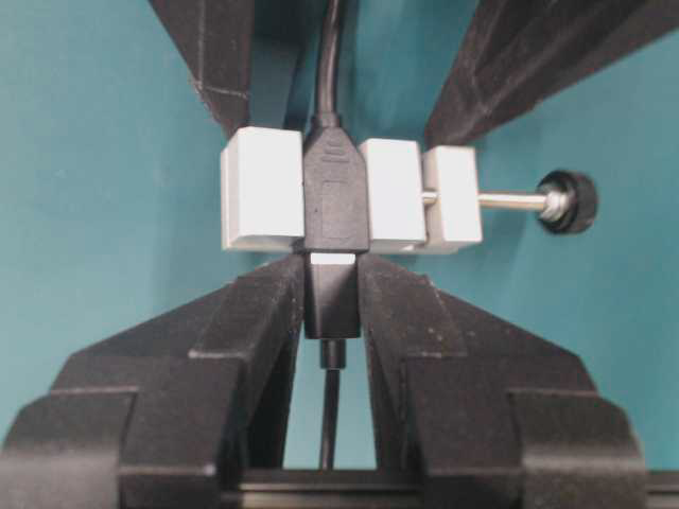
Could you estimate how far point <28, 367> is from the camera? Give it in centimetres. Around 16.6 centimetres.
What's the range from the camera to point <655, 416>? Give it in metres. Around 0.223 metres.
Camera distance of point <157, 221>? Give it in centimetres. Around 16.6 centimetres.
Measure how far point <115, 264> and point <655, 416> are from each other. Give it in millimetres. Around 173 millimetres.
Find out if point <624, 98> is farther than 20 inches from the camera No.
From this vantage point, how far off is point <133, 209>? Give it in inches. Around 6.5 inches.
